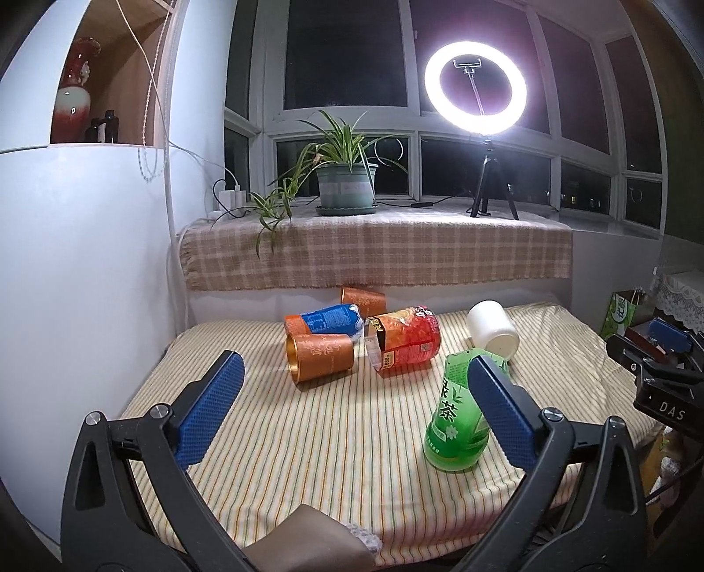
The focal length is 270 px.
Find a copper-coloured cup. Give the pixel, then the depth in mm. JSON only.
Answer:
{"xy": [319, 357], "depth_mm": 342}

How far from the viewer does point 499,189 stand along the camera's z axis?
4.062 feet

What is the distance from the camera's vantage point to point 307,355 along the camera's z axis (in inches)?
13.15

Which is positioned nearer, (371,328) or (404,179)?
(371,328)

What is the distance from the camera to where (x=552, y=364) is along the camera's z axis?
0.339 m

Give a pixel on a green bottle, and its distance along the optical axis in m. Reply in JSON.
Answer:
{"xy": [458, 423], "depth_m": 0.192}

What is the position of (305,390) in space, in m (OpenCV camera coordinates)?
(-0.066, 0.153, 0.344)

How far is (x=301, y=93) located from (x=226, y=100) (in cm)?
37.8

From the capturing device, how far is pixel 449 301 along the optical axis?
557 mm

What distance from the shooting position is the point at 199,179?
1.951 feet

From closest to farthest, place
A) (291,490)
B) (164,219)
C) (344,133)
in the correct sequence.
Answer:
(291,490)
(164,219)
(344,133)

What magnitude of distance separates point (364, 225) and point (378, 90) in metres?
0.966

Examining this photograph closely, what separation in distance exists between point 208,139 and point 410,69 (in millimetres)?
992

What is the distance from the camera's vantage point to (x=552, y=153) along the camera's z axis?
1.117m

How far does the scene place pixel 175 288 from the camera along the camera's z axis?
1.667ft

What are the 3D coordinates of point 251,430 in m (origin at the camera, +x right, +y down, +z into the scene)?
(-0.121, 0.180, 0.267)

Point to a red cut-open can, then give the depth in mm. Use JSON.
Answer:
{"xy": [405, 343], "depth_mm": 353}

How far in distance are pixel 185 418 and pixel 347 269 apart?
0.475 meters

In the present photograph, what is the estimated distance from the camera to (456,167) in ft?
3.923

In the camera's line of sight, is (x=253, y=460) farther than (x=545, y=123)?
No
